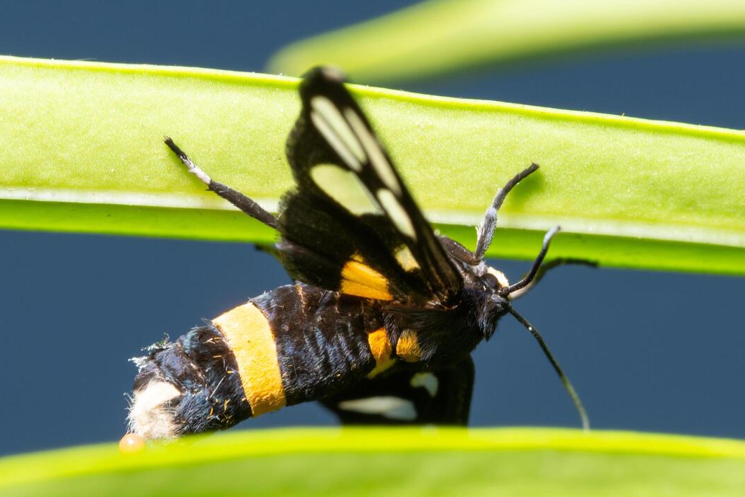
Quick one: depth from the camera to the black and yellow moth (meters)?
Approximately 0.051 metres.
